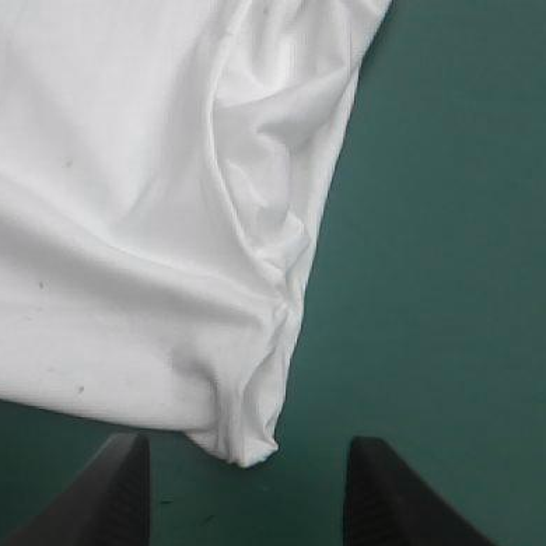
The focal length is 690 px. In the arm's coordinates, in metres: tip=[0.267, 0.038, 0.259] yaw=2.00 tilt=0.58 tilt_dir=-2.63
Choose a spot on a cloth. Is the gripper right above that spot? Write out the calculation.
Cloth: at (59, 199)
Spot straight below the gripper: (261, 468)
Offset right in the picture ≈ -0.094 m
Offset up in the picture ≈ 0.119 m
Picture right, in the arm's axes = (cos(yaw), sin(yaw)) = (cos(2.00), sin(2.00)) = (-0.416, 0.909)
Picture up, in the arm's axes = (-sin(yaw), cos(yaw)) = (-0.909, -0.416)
Move = offset right × picture right + offset up × picture up = -0.094 × (-0.416, 0.909) + 0.119 × (-0.909, -0.416) = (-0.069, -0.135) m
Goal = tip + move = (0.267, 0.038) + (-0.069, -0.135) = (0.198, -0.097) m
Length of the move = √((-0.069)² + (-0.135)²) = 0.152 m
Lined up (within 0.02 m)? 0.152 ≥ 0.02, so no
